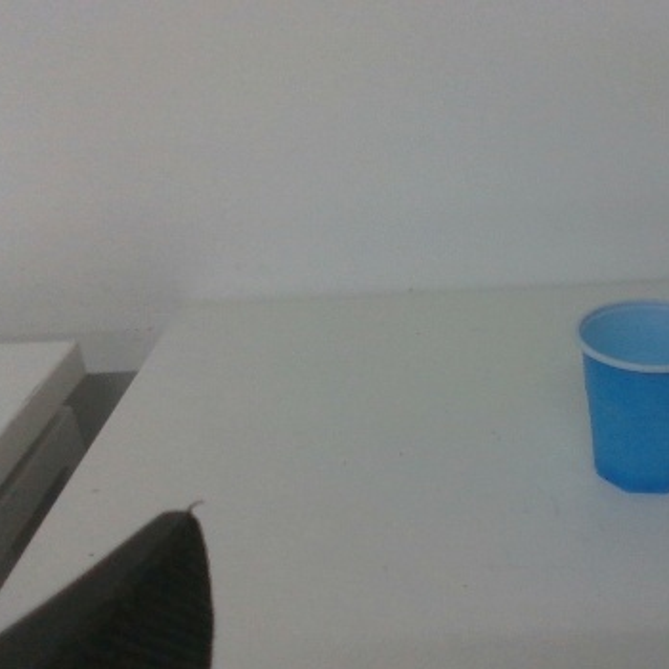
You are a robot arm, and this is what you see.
In the direction the fingers point, how far is the cup ahead of the jaws?
(a) 54.3 cm
(b) 29.4 cm
(b) 29.4 cm

In this wrist-cam shot, is the cup on the left or the right side of the fingers?
(a) right
(b) left
(a) right

